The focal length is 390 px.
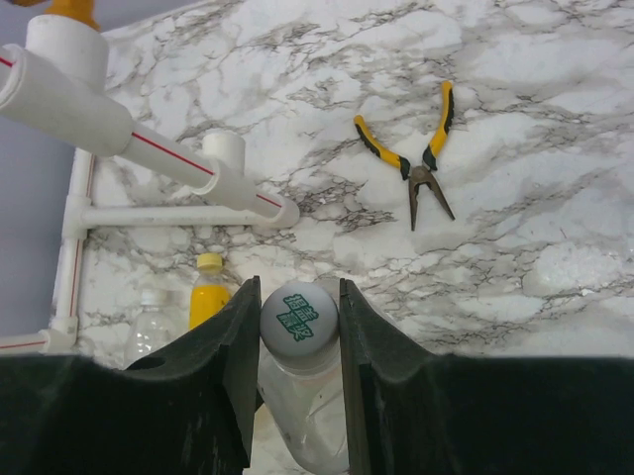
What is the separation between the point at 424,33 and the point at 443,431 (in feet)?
1.643

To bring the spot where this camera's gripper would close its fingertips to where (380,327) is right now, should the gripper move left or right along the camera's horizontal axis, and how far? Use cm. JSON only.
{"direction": "right", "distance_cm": 2.1}

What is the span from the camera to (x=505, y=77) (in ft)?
1.329

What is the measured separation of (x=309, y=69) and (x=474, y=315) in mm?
357

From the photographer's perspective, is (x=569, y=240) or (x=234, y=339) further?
(x=569, y=240)

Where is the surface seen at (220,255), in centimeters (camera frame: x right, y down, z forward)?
(-12.6, 2.0, 49.0)

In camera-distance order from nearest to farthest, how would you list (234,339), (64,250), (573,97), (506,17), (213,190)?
(234,339) < (213,190) < (573,97) < (506,17) < (64,250)

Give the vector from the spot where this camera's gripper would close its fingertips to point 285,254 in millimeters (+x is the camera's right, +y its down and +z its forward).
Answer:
(-36, -2, 326)

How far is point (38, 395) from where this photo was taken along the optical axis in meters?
0.033

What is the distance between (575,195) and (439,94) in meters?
0.175

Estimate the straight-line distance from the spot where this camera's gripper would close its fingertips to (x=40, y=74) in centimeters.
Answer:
16.2

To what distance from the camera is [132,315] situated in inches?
21.94

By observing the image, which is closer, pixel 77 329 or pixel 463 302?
pixel 463 302

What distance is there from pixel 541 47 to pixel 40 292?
796 millimetres

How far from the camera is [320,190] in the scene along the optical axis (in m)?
0.468

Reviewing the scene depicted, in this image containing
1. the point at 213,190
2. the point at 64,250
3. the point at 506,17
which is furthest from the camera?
the point at 64,250

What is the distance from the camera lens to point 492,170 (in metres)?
0.397

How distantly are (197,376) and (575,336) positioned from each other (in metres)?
0.387

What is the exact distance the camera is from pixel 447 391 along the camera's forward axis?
0.105ft

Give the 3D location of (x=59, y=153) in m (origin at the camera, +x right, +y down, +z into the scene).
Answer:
(-0.458, -0.152, 0.675)

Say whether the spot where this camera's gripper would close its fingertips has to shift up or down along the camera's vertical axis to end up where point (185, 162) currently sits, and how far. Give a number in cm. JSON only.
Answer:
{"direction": "up", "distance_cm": 7.6}

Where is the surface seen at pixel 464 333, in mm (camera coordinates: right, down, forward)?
(144, 94, 387)

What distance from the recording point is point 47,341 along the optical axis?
0.547 m

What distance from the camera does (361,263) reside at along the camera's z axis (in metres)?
0.437

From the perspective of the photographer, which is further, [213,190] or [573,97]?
[573,97]

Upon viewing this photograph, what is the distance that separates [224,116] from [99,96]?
0.344m

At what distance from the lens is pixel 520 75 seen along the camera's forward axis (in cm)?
39.9
